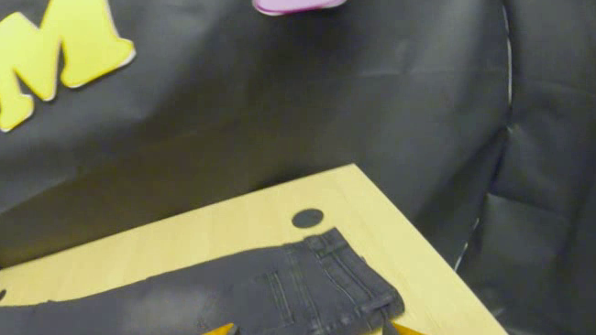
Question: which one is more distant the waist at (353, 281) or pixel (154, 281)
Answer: pixel (154, 281)

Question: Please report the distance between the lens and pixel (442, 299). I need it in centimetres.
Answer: 25.1

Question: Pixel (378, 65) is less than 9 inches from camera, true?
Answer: No

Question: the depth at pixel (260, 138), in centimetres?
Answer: 51.6

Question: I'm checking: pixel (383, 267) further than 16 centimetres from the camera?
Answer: Yes

